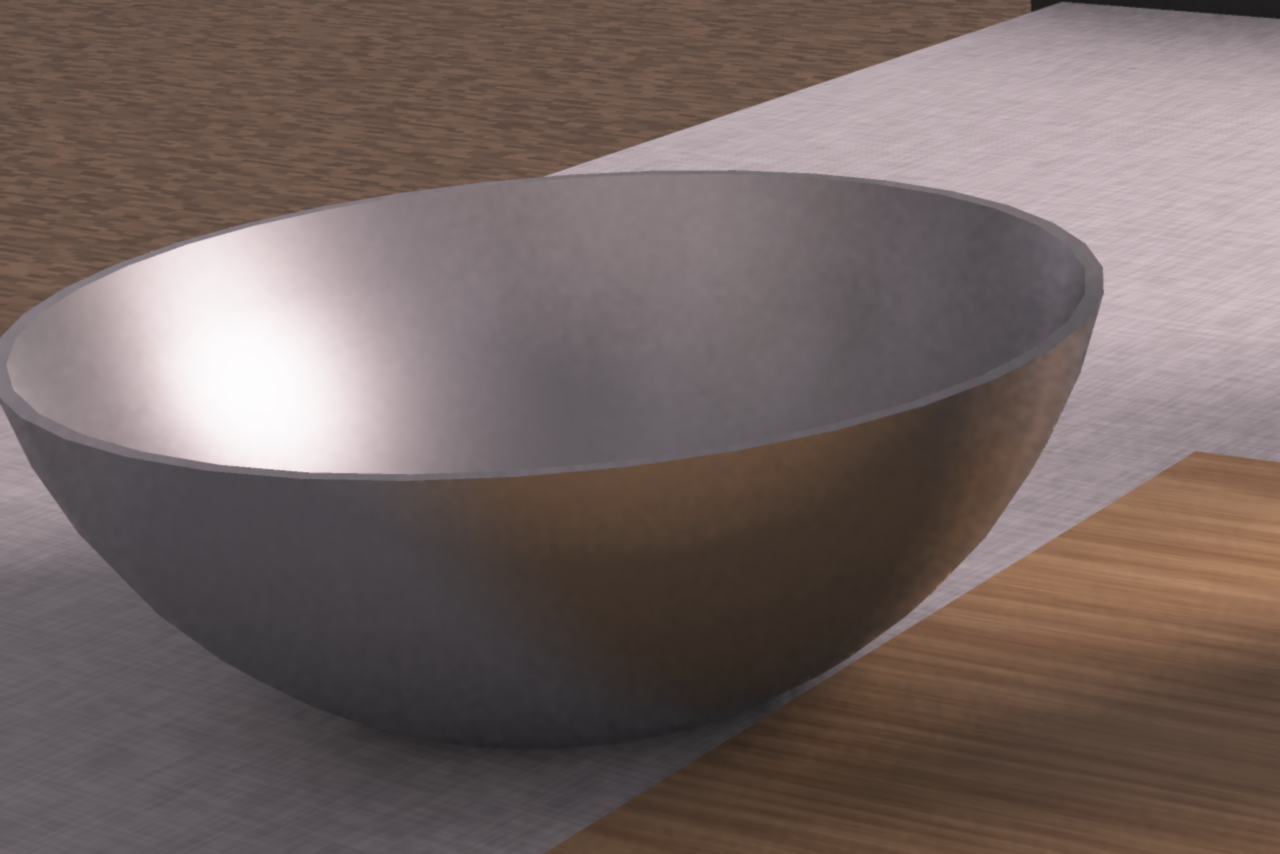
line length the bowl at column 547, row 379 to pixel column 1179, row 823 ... 7.4 in
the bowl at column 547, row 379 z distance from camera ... 27.4 in
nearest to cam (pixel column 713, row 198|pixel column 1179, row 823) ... pixel column 1179, row 823
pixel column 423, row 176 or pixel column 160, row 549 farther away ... pixel column 423, row 176
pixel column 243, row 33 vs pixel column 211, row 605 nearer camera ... pixel column 211, row 605
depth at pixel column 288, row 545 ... 21.5 in
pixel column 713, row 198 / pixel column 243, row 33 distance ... 171.1 in
